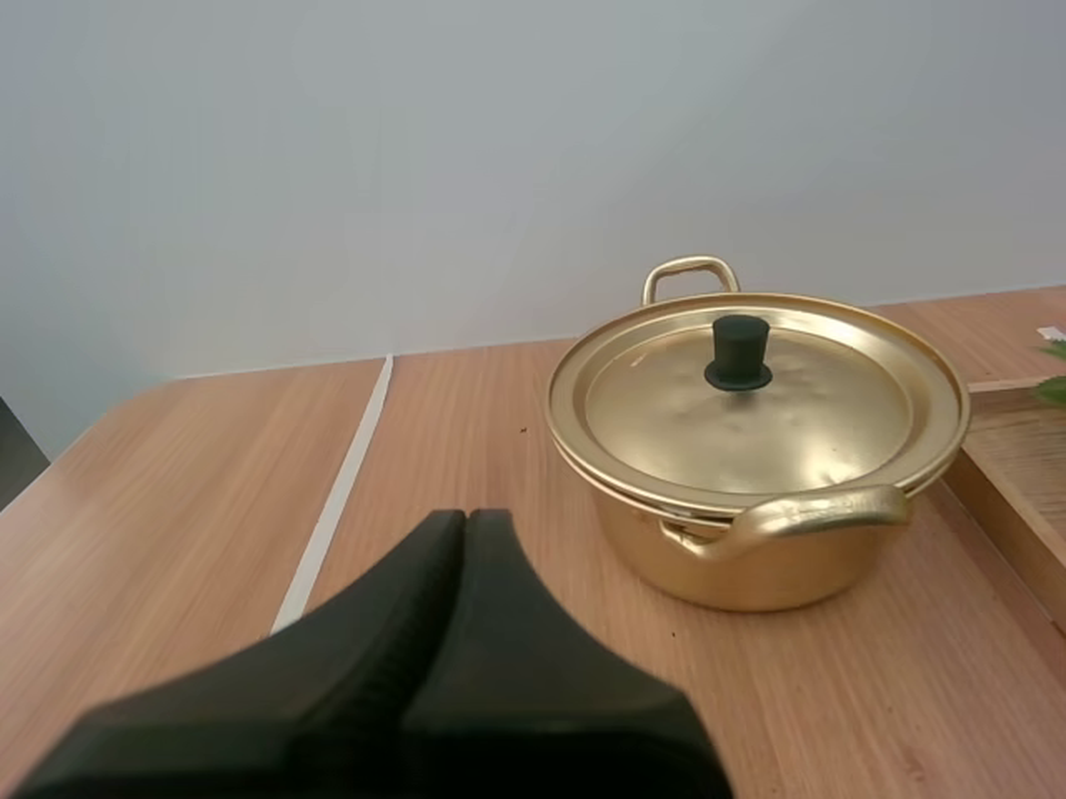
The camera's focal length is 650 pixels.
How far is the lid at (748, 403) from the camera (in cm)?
28.8
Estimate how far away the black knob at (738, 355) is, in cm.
26.9
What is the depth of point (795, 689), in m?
0.236
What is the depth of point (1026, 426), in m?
0.331
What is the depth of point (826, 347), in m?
0.306
